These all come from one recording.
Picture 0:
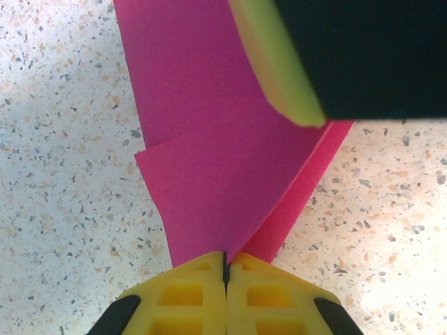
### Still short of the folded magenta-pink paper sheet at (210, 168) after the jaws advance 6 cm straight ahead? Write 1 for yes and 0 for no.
0

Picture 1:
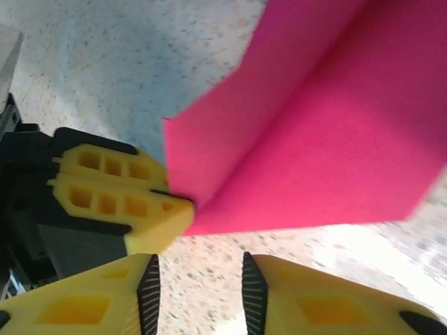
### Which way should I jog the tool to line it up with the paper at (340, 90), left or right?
right

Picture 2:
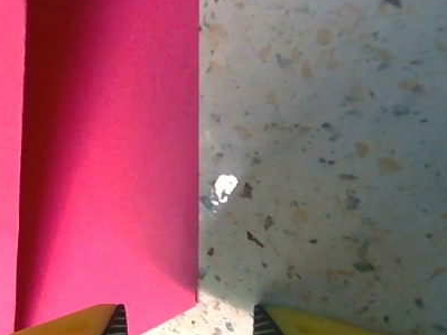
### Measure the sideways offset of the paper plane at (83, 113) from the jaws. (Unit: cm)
left 2.5 cm

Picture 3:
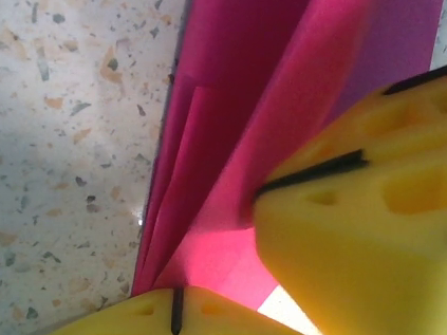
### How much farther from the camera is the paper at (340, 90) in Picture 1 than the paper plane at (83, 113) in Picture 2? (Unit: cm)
4.3 cm

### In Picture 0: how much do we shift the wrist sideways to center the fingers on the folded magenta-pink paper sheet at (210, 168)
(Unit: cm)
left 0.7 cm

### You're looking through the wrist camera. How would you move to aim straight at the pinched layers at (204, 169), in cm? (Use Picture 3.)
right 0.6 cm and up 3.1 cm

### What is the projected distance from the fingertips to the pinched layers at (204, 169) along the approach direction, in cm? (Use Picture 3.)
~1.0 cm

